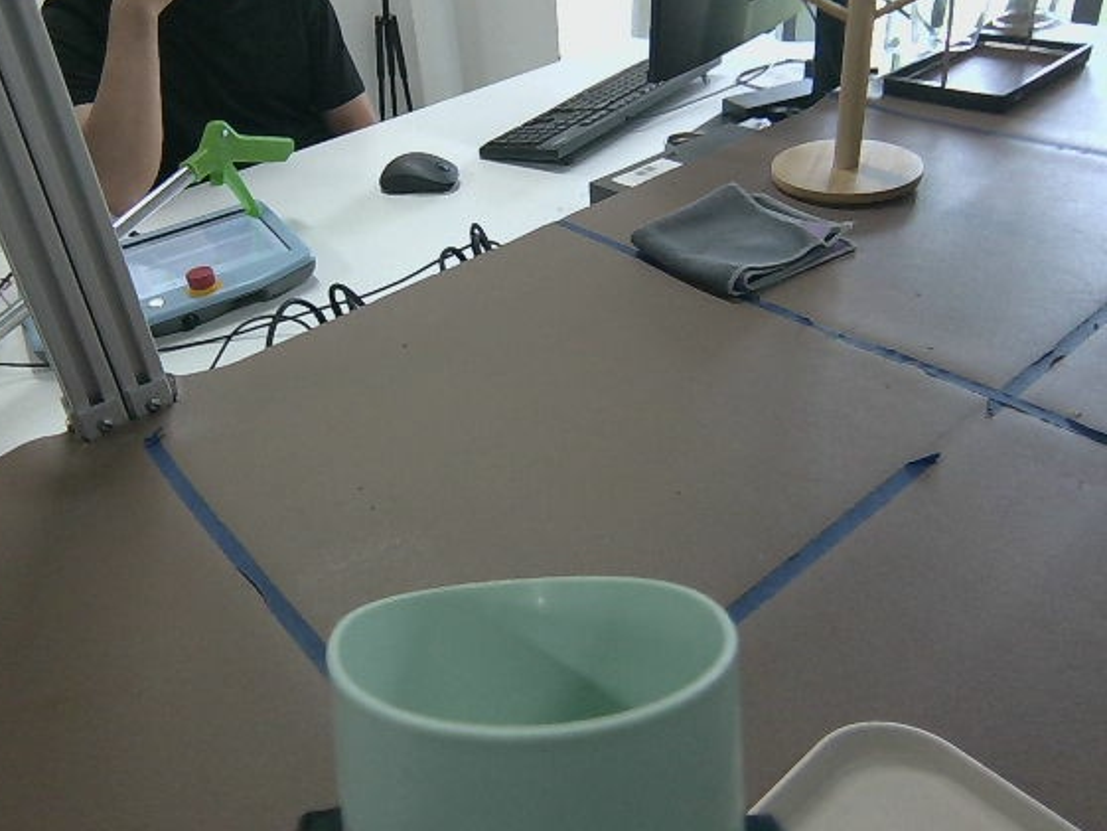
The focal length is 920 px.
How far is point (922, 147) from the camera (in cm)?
87.0
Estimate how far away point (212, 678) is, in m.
0.428
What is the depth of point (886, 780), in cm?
34.3
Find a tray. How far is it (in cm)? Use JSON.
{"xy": [877, 776], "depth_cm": 34.5}
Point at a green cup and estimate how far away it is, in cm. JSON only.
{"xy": [543, 703], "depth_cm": 17.5}
